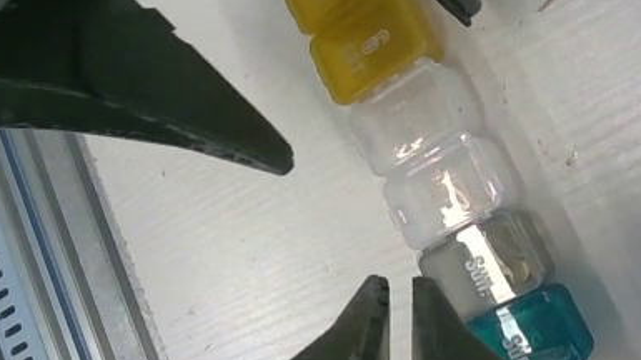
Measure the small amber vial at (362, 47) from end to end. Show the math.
Real size ≈ 4.3 cm
Edge pixels: (319, 69), (425, 16)
Size in pixels = sqrt((425 - 319)^2 + (69 - 16)^2) = 119 px
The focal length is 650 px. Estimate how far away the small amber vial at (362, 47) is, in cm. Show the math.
Distance = focal length * real size / size in pixels = 650 * 4.3 / 119 = 23.5 cm
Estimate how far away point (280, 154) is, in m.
0.210
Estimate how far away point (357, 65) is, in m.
0.227
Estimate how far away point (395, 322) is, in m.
0.256
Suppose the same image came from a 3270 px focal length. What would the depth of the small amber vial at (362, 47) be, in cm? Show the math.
Distance = focal length * real size / size in pixels = 3270 * 4.3 / 119 = 118.2 cm
